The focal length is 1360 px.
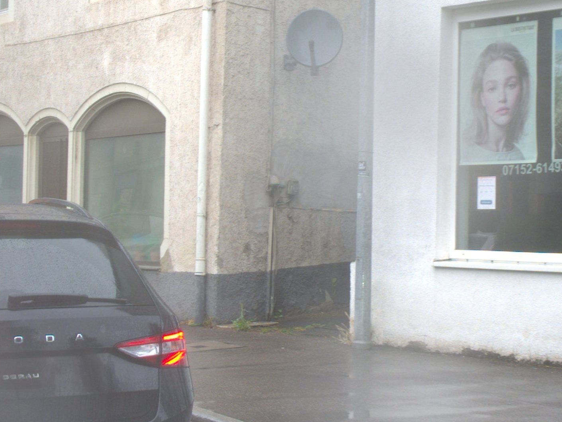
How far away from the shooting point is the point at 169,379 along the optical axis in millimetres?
5376

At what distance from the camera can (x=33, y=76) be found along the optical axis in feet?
63.3

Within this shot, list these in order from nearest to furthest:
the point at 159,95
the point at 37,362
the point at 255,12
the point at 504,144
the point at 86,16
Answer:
the point at 37,362
the point at 504,144
the point at 255,12
the point at 159,95
the point at 86,16

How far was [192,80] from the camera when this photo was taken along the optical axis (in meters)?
16.1

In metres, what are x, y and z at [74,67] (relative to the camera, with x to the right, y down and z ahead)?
(-2.79, -1.92, 18.28)

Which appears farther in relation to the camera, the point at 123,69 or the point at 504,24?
the point at 123,69

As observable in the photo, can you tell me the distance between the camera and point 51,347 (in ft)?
17.0

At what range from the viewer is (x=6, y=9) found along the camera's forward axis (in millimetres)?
20309

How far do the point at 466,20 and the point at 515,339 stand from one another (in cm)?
304

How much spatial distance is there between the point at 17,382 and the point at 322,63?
10920 mm

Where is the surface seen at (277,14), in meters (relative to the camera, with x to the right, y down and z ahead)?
(-0.04, -2.29, 15.97)

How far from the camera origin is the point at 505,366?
39.9 feet

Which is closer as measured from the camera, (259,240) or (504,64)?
(504,64)

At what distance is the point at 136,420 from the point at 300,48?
11035 millimetres

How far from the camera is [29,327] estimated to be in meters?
5.16

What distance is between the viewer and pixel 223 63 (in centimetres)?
1560

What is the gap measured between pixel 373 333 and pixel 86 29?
7.09 meters

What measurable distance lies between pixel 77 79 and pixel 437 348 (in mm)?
7583

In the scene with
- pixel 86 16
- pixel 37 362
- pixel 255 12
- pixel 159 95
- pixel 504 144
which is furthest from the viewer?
pixel 86 16

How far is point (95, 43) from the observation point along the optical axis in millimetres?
17938

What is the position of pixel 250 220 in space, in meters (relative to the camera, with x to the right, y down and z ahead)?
(-0.35, 0.12, 15.68)

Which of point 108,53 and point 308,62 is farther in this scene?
point 108,53

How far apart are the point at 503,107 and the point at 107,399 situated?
8.00 m
